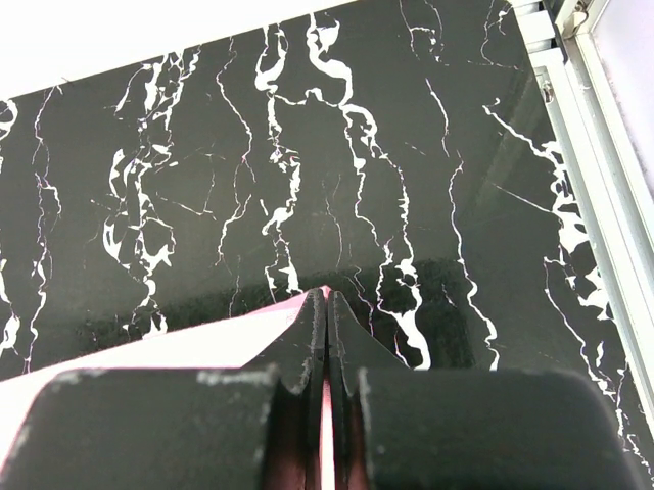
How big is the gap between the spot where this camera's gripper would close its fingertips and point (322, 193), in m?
0.107

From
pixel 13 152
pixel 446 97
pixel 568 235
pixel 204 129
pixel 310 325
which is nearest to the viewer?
pixel 310 325

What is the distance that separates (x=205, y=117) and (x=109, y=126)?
0.076 metres

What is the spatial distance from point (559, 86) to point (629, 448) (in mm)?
205

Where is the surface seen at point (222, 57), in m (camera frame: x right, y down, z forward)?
(-0.077, -0.136, 0.282)

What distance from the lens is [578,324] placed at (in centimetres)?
19.8

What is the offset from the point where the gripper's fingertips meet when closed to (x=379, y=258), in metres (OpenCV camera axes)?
(0.029, -0.014, 0.076)

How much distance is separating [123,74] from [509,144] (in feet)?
0.904

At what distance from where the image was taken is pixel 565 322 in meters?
0.199

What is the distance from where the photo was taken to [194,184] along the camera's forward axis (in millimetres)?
261

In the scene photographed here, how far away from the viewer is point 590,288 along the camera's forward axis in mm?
201

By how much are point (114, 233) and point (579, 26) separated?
35.0 centimetres

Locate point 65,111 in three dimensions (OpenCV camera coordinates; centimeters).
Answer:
(-20.0, -10.4, 29.8)

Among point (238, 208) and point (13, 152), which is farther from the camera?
point (13, 152)

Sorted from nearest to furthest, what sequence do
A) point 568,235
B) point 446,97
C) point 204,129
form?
point 568,235 < point 446,97 < point 204,129

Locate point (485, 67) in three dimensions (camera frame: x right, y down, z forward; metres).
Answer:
(0.094, -0.110, 0.241)

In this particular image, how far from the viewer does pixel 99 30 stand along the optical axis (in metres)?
0.268

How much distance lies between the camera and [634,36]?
0.246 m

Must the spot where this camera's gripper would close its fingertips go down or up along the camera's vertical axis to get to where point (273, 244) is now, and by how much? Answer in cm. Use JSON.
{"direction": "up", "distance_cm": 2.2}

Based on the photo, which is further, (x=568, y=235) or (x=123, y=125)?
(x=123, y=125)

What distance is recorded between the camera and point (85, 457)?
1.19 inches

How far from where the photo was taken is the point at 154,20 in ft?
0.876

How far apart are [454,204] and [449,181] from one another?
15mm

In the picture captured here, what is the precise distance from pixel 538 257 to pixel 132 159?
26.4cm

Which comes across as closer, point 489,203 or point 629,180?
point 489,203

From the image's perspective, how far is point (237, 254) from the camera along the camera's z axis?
0.798 ft

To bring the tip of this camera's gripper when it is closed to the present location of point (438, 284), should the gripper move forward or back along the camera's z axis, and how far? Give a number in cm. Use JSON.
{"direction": "forward", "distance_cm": 6.6}
